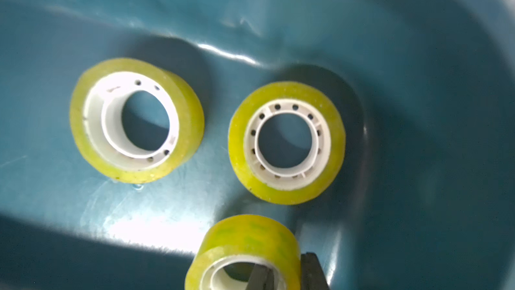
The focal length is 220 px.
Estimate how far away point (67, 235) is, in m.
0.108
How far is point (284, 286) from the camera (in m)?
0.079
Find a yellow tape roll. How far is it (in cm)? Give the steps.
Position in the image: (116, 78)
Opposite edges: (112, 178), (157, 67)
Size in the image = √((157 - 112)² + (178 - 67)²) = 120 px
Real size ≈ 4.6 cm
Distance from the camera = focal length × real size / size in the image = 220 × 4.6 / 120 = 8.4 cm
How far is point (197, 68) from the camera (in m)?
0.098
